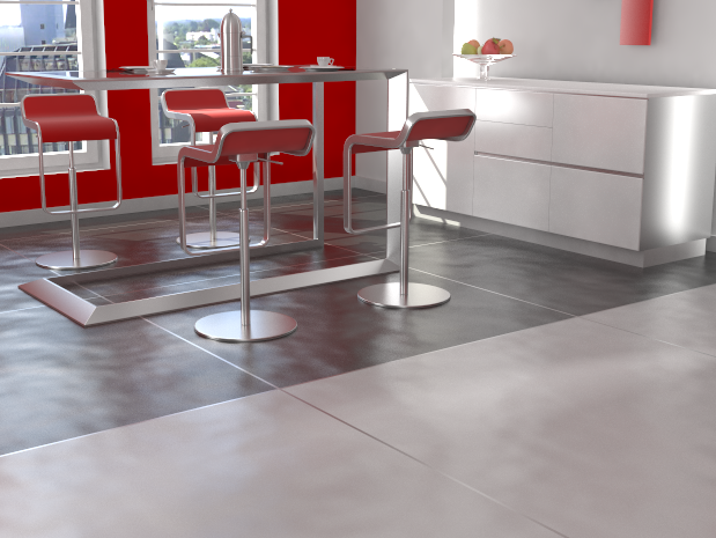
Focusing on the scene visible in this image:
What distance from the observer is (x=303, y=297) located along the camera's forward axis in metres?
4.64

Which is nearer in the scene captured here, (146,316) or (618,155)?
(146,316)

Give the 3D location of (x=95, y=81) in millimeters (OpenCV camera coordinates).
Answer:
(-1035, -739, 3993)

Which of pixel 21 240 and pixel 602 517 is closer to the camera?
pixel 602 517

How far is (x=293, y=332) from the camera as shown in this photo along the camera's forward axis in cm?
412

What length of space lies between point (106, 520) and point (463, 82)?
4.07 m

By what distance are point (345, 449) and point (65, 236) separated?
11.4ft

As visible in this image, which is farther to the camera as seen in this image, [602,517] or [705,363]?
[705,363]

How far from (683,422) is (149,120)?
4433mm

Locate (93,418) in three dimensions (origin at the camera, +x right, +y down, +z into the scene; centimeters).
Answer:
(-83, 47, 321)

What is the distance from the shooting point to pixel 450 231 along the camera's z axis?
20.1ft

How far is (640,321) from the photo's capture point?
170 inches

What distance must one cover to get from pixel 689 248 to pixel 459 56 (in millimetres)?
1786

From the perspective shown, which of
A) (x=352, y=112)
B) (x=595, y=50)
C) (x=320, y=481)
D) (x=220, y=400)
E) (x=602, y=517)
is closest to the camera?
(x=602, y=517)

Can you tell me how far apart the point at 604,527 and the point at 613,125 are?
3059mm

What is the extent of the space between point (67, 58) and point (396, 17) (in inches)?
89.9

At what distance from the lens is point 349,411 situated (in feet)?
10.8

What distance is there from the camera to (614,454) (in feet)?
9.80

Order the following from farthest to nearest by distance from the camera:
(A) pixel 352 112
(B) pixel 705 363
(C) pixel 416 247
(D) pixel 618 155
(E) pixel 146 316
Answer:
(A) pixel 352 112 → (C) pixel 416 247 → (D) pixel 618 155 → (E) pixel 146 316 → (B) pixel 705 363

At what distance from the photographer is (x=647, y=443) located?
306 cm

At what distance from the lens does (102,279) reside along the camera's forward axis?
4945mm

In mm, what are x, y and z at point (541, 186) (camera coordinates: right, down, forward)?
(1011, -453, 5659)

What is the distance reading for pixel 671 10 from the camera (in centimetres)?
563
